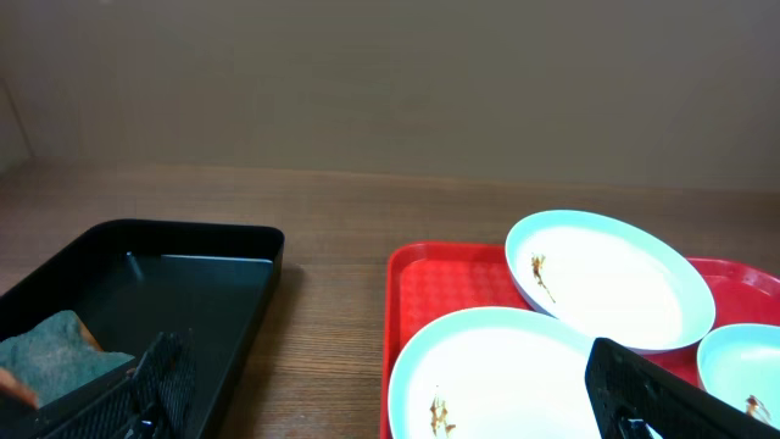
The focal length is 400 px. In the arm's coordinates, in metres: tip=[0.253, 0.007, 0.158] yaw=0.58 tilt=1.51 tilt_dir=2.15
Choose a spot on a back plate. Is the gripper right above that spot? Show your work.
Back plate: at (609, 279)
Going straight down, the gripper lands: below the picture
Offset right in the picture ≈ 0.233 m
Offset up in the picture ≈ 0.253 m
Picture right, in the arm's axes = (cos(yaw), sin(yaw)) = (cos(0.58), sin(0.58)) = (0.836, 0.548)
Picture up, in the arm's axes = (-sin(yaw), cos(yaw)) = (-0.548, 0.836)
Move = offset right × picture right + offset up × picture up = 0.233 × (0.836, 0.548) + 0.253 × (-0.548, 0.836) = (0.056, 0.339) m
Target = tip + move = (0.253, 0.007) + (0.056, 0.339) = (0.309, 0.346) m
Distance to move = √(0.056² + 0.339²) = 0.344 m
Lined up (within 0.02 m)? 0.344 ≥ 0.02, so no
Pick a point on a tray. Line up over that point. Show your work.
Tray: at (408, 287)
Going straight down, the gripper lands: below the picture
Offset right in the picture ≈ 0.027 m
Offset up in the picture ≈ 0.233 m
Picture right, in the arm's axes = (cos(yaw), sin(yaw)) = (cos(0.58), sin(0.58)) = (0.836, 0.548)
Picture up, in the arm's axes = (-sin(yaw), cos(yaw)) = (-0.548, 0.836)
Move = offset right × picture right + offset up × picture up = 0.027 × (0.836, 0.548) + 0.233 × (-0.548, 0.836) = (-0.105, 0.210) m
Target = tip + move = (0.253, 0.007) + (-0.105, 0.210) = (0.148, 0.217) m
Distance to move = √((-0.105)² + 0.210²) = 0.235 m
Already lined up (within 0.02 m)? 0.235 ≥ 0.02, so no
